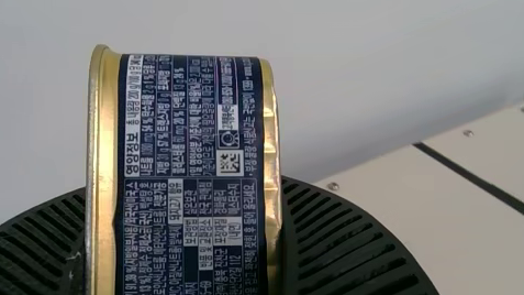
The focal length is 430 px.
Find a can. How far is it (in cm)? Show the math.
Position in the image: (191, 215)
Opposite edges: (87, 219), (280, 221)
Span in the image = √((280 - 87)² + (221 - 219)²) = 193 px
True span ≈ 4.6 cm
Depth = focal length · true span / span in the image = 430 · 4.6 / 193 = 10.2 cm
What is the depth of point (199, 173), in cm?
10.4
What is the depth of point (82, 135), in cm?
42.6
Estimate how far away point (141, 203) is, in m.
0.102
